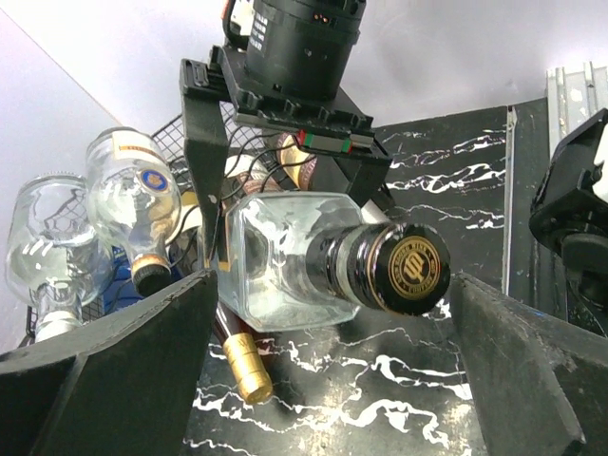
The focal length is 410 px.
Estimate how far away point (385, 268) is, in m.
0.115
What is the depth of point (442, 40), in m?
0.505
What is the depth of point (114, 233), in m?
0.379
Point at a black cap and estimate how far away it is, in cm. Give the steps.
Position in the image: (152, 275)
Endpoints: (134, 285), (170, 272)
Apparent size = sqrt((170 - 134)**2 + (285 - 272)**2) = 38 px
Real size ~ 2.9 cm
Distance = focal length * real size / apparent size = 410 * 2.9 / 38 = 31.3 cm
